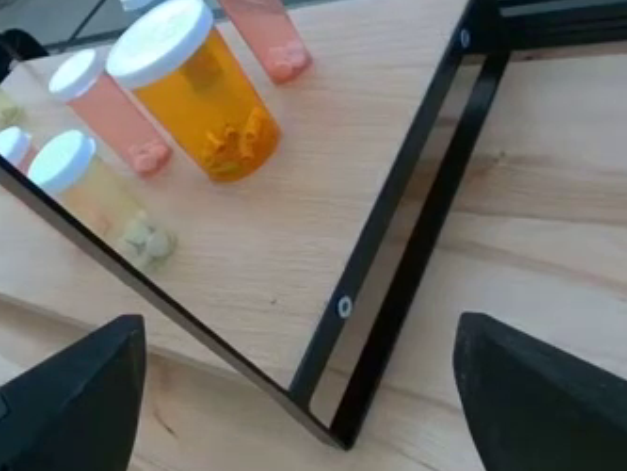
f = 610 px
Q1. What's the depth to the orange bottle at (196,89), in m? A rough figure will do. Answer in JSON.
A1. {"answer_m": 0.22}

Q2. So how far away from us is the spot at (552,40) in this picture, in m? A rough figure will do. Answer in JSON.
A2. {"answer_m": 0.29}

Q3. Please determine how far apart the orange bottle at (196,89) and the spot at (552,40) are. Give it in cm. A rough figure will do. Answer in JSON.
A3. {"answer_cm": 17}

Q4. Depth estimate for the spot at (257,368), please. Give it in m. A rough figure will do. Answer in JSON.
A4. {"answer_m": 0.18}

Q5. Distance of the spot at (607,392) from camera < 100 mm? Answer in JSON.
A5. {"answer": true}

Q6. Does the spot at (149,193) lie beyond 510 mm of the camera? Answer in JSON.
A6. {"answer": false}

